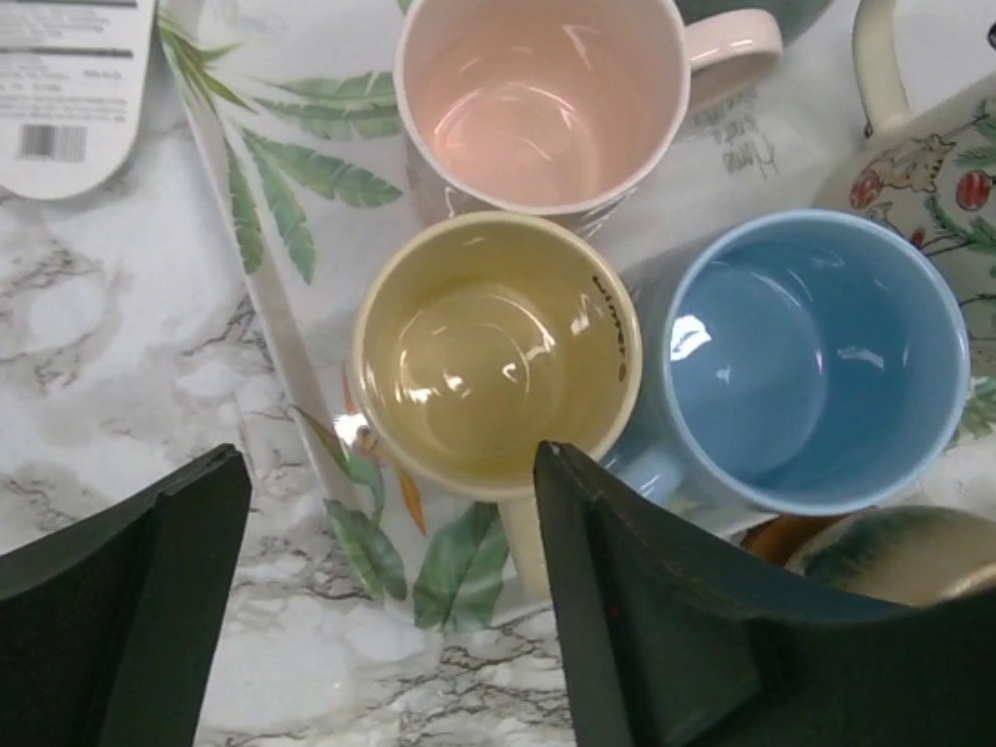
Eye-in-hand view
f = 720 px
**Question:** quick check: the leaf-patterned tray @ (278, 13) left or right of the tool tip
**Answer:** left

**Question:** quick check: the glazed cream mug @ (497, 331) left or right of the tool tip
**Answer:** right

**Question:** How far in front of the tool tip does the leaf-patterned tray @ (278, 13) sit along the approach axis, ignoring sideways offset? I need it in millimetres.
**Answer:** 233

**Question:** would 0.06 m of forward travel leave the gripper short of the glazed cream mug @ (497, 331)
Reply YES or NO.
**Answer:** YES.

